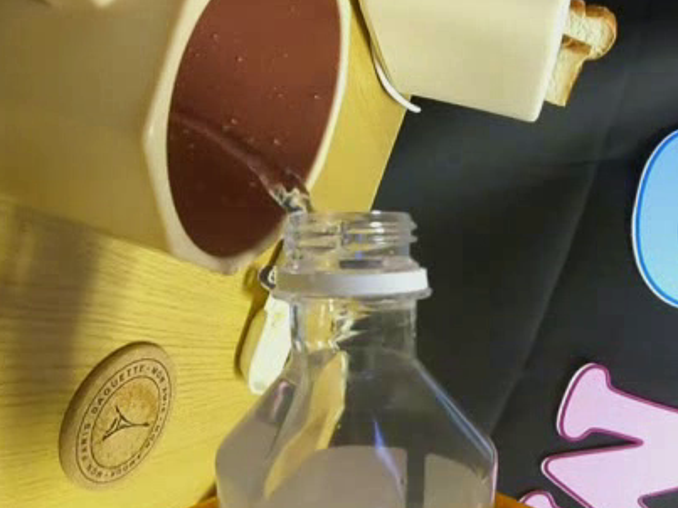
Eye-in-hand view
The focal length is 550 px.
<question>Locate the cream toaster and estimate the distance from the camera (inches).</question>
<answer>[470, 7], 14 inches</answer>
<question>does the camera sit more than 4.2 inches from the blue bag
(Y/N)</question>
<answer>There isn't a blue bag in this view.</answer>
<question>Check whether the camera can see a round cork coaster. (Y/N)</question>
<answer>Y.</answer>
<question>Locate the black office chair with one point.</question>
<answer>I can't see the black office chair here.</answer>
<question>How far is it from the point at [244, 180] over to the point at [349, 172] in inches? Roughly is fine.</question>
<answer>Going straight from the point at [244, 180] to the point at [349, 172] covers 16 inches.</answer>
